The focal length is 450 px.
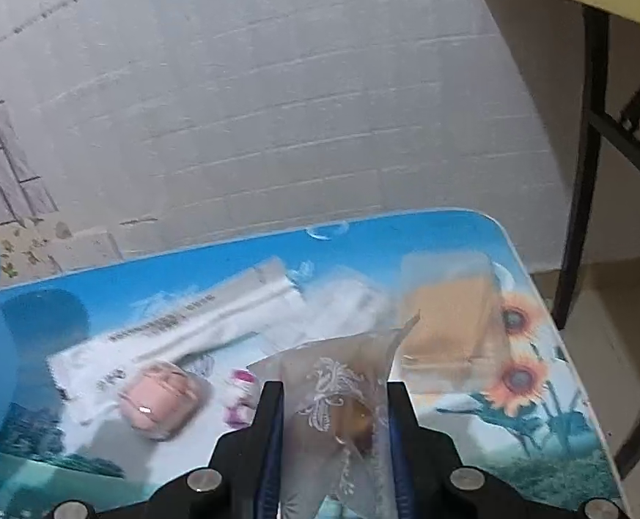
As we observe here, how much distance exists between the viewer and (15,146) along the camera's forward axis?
2.574 feet

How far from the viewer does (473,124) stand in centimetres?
74.1

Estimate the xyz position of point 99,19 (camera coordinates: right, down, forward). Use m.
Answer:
(-0.387, -0.423, 0.633)

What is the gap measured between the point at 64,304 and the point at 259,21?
524mm

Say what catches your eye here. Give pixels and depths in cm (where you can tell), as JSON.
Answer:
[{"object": "clear plastic packet", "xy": [342, 419]}, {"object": "long white wrapper", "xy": [192, 331], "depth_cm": 29.1}, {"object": "pink case", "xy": [163, 397], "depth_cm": 23.8}]

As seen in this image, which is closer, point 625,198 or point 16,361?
point 16,361

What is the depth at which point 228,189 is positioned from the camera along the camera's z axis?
0.853 m

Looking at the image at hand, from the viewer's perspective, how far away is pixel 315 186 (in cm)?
83.9

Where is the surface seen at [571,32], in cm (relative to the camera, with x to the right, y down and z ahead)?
(42.8, -39.7, 61.1)

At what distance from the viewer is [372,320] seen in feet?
0.874

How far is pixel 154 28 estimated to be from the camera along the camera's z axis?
0.652 metres

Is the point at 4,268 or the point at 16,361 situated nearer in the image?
the point at 16,361

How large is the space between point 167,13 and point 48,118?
1.101ft

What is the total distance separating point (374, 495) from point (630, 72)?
2.754 ft

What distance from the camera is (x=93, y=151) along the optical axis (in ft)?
2.624

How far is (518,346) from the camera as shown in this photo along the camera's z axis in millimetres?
247

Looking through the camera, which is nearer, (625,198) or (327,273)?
(327,273)

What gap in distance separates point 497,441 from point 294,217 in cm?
72.0
